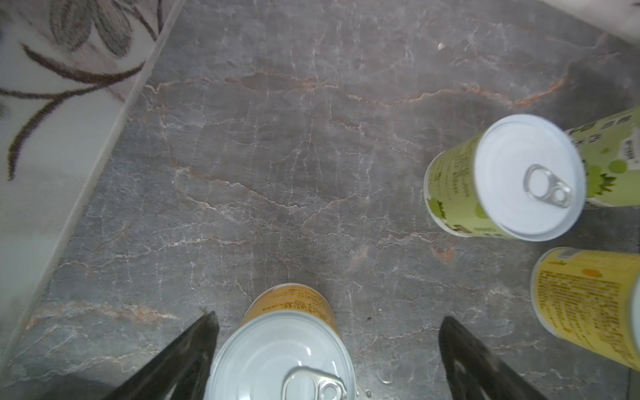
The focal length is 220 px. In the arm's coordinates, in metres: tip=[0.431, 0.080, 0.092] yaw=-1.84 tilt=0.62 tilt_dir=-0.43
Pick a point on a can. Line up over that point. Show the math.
Can: pixel (585, 288)
Where the gripper would land: (314, 288)
Gap right in the picture ≈ 0.192 m
Gap up in the picture ≈ -0.001 m
Picture right, in the arm's axes = (cos(yaw), sin(yaw)) = (cos(-1.84), sin(-1.84)) = (-0.266, -0.964)
Picture up, in the arm's axes = (-sin(yaw), cos(yaw)) = (0.964, -0.266)
Move = gap right · picture right + gap up · picture up = 0.192 · (-0.266, -0.964) + (-0.001) · (0.964, -0.266) = (-0.052, -0.185) m
Target = tip + move = (0.431, 0.080) + (-0.052, -0.185) = (0.379, -0.105) m
Distance to move = √((-0.052)² + (-0.185)²) = 0.192 m
Already lined up (within 0.02 m)? 0.192 ≥ 0.02, so no
